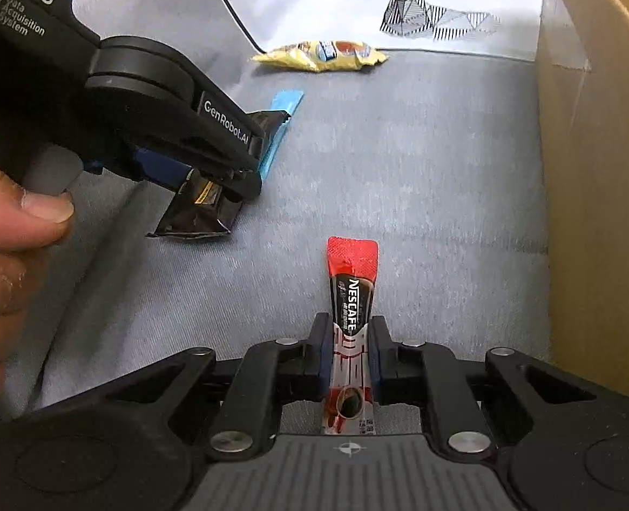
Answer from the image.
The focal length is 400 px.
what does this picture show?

it shows two black grippers working around a few small packets on a grey fabric surface.

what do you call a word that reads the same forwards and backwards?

it's called a palindrome.

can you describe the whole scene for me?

a black gripper is holding or closing around a slim red, black and white sachet on a grey fabric surface. another black gripper with a hand beside it is on the left, near a dark wrapper and a light blue packet. there's also a yellow wrapper further back and brown cardboard along the right side.

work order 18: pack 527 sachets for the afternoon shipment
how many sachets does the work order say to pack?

527 sachets

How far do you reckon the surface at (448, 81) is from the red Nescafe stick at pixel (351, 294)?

23.2 cm

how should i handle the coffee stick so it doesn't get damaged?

grip it gently so the thin packet doesn't burst or crease.

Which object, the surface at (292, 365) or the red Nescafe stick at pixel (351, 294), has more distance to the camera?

the red Nescafe stick at pixel (351, 294)

